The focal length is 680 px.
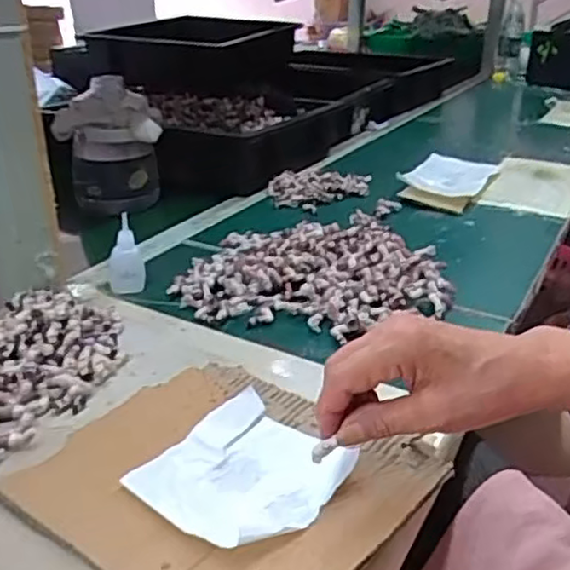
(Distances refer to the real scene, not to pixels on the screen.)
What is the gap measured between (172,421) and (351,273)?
0.900 feet

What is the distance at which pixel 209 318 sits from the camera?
647 millimetres

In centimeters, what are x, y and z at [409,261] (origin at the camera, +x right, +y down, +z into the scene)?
(13.4, -2.6, 72.8)

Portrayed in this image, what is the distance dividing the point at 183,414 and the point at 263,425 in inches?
2.42

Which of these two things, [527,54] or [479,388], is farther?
[527,54]

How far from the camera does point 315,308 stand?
0.66 metres

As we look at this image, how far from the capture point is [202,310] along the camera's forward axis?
657 mm

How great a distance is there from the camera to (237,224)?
895 mm

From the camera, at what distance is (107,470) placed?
1.467 feet

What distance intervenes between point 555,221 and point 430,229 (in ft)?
0.57

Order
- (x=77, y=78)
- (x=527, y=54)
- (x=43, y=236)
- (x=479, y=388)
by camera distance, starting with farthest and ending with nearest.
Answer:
1. (x=527, y=54)
2. (x=77, y=78)
3. (x=43, y=236)
4. (x=479, y=388)

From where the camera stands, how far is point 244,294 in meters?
0.68

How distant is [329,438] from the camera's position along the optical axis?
402mm

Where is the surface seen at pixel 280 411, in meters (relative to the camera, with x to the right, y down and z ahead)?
(-0.003, 0.096, 0.515)

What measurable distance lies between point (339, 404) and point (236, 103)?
0.87 metres

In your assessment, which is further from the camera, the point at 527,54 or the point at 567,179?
the point at 527,54

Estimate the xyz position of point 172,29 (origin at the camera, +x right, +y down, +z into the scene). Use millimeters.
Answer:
(-264, -599, 1564)

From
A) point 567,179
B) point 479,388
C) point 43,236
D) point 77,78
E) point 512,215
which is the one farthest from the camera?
point 77,78

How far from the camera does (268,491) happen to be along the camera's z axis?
0.43 meters

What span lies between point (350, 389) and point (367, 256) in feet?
1.16

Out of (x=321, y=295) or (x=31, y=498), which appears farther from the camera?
(x=321, y=295)

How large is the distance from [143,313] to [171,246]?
172 millimetres

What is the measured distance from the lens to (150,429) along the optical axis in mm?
487
